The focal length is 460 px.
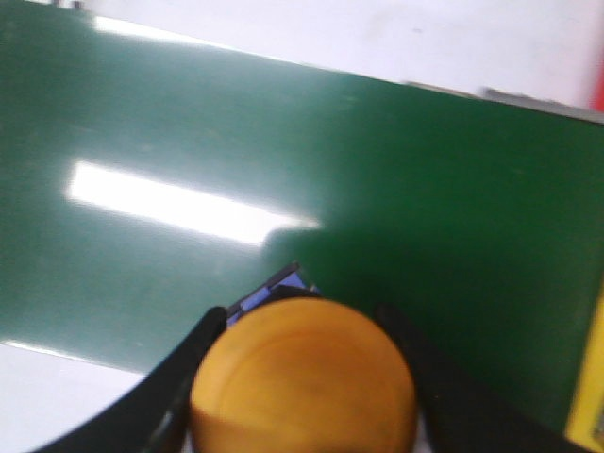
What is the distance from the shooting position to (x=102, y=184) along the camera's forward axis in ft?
0.670

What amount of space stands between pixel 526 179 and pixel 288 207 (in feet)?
0.336

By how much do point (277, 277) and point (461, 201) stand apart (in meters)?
0.096

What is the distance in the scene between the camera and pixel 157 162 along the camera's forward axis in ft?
0.670

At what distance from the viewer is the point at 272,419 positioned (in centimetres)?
7.0

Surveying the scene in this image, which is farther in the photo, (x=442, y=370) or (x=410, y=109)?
(x=410, y=109)

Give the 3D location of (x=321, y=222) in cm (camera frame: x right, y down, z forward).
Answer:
(1.0, 0.3, 20.2)

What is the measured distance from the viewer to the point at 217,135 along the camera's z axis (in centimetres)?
20.4

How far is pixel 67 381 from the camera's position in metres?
0.270

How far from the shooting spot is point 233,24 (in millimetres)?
281

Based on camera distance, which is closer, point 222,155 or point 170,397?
point 170,397

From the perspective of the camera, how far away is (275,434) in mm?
69

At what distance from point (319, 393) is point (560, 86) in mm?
269

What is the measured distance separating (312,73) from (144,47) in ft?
0.245

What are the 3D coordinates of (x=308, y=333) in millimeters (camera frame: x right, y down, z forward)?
(2, 20, 79)

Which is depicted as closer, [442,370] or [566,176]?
[442,370]

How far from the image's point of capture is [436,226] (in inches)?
7.88

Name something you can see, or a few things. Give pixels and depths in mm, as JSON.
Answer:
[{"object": "yellow button", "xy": [304, 378], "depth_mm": 73}, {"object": "green belt", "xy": [284, 170], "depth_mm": 203}, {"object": "yellow tray", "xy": [587, 378], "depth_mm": 197}]
